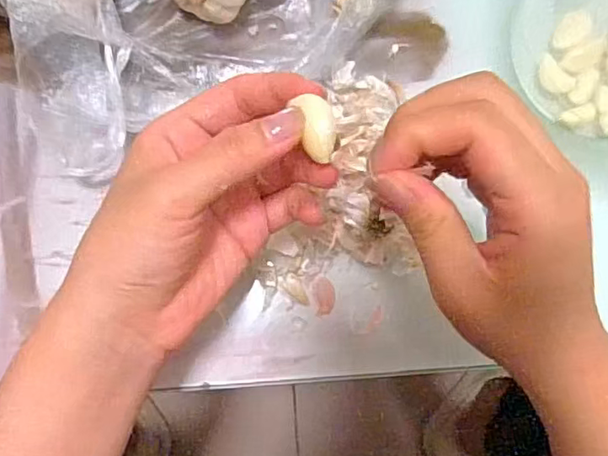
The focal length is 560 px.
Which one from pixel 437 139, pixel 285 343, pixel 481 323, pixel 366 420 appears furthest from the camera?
pixel 366 420

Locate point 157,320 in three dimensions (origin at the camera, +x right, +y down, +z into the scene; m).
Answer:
(-0.056, 0.036, 0.218)

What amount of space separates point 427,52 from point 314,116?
0.171 metres

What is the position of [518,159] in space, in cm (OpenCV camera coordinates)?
(6.8, -2.2, 17.7)

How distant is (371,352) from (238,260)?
0.366 ft

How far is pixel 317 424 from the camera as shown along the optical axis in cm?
75.9

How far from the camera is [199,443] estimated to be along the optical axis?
2.465 ft

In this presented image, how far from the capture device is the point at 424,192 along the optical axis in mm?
195

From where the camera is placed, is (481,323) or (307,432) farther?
(307,432)

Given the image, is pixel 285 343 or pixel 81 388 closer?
pixel 81 388

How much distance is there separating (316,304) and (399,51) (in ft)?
0.523

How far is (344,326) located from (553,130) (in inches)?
6.90

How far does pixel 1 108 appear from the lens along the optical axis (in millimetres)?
328

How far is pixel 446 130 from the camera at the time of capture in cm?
18.0

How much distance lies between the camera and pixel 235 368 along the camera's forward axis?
0.321 m

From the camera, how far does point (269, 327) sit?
1.048ft

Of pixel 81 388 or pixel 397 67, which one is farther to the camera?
pixel 397 67

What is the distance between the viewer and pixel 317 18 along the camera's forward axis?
1.112 feet

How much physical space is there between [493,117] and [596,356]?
0.099 metres

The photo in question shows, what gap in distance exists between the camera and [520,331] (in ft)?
0.659

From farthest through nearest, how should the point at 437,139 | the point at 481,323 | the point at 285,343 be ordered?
the point at 285,343, the point at 481,323, the point at 437,139

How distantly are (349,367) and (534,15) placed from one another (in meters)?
0.240

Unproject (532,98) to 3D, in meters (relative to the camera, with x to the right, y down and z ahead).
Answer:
(0.138, -0.079, 0.338)
